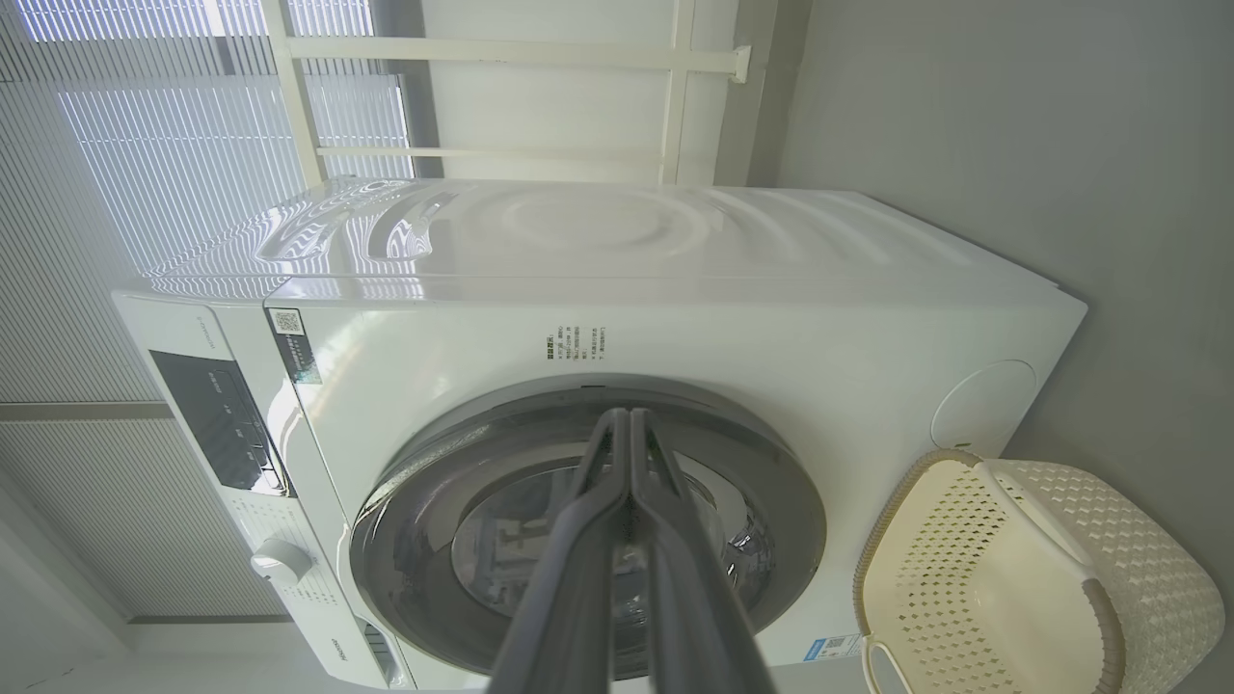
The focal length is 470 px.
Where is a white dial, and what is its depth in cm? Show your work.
Position in the image: (281, 562)
Opposite edges: (261, 546), (300, 579)
Size in the image = sqrt((300 - 261)^2 + (579 - 546)^2) = 51 px
True size: about 5.3 cm
Depth = focal length * true size / size in the image = 470 * 5.3 / 51 = 48.8 cm
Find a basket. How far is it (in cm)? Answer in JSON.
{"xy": [1030, 594], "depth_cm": 48.1}
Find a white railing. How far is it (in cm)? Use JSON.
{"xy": [675, 59], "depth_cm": 106.4}
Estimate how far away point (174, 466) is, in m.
1.76
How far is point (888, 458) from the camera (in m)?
0.47
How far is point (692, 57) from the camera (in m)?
1.07
